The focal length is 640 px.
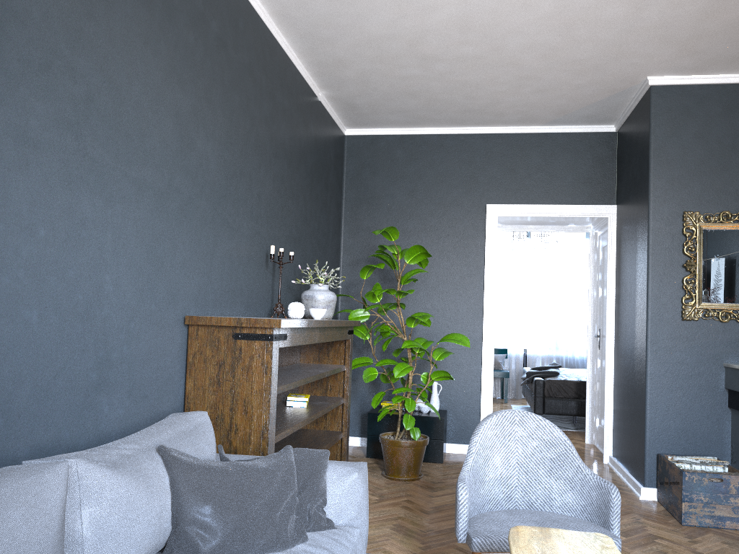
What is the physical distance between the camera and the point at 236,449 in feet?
9.36

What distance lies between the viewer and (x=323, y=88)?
16.7 feet

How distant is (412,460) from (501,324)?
5.89 m

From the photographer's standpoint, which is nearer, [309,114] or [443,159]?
[309,114]

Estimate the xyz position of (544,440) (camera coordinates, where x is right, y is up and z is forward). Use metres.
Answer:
(0.75, -0.66, 2.74)

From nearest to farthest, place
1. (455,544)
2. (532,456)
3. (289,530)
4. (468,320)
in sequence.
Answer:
1. (289,530)
2. (532,456)
3. (455,544)
4. (468,320)

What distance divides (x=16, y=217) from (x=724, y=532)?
4026 millimetres

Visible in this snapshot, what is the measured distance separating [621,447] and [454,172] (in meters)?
2.80

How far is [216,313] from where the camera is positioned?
328cm

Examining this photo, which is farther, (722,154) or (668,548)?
(722,154)

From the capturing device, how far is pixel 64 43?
6.69 feet

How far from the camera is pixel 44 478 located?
1543mm

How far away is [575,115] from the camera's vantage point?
217 inches

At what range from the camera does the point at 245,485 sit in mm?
2048

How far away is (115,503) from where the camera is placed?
1747 mm

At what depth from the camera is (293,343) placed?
3.16 metres

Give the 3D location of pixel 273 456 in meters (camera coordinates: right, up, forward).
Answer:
(-0.35, -0.61, 2.31)

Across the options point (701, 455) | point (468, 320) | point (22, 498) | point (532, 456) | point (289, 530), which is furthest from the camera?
point (468, 320)

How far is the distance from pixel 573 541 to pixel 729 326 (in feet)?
10.5

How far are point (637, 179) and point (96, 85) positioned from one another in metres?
4.07

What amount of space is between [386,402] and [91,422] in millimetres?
3649

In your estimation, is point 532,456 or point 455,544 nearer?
point 532,456

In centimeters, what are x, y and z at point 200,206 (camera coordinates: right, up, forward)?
(-81, 39, 306)
